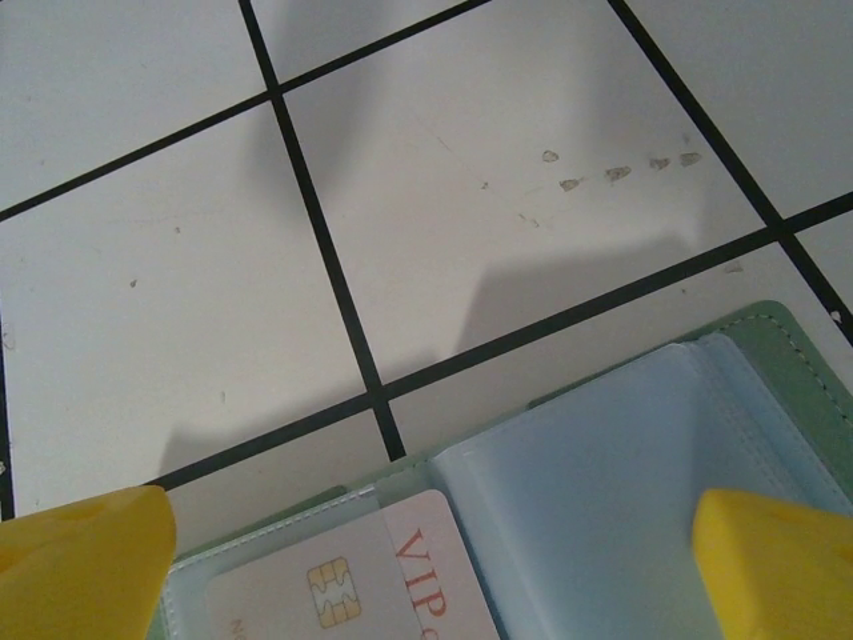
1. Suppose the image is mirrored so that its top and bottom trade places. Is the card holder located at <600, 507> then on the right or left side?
right
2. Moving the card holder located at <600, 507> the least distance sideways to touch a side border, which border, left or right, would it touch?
right
